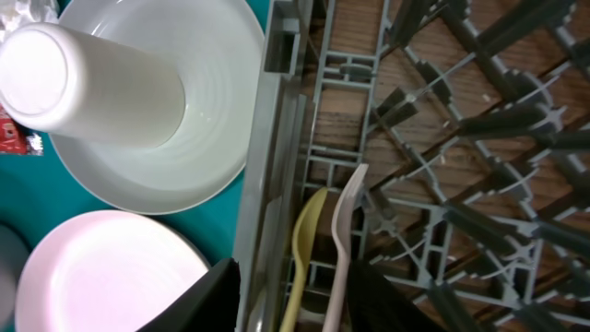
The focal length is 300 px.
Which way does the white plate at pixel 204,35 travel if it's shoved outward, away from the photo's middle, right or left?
left
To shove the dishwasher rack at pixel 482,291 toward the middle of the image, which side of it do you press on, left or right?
right
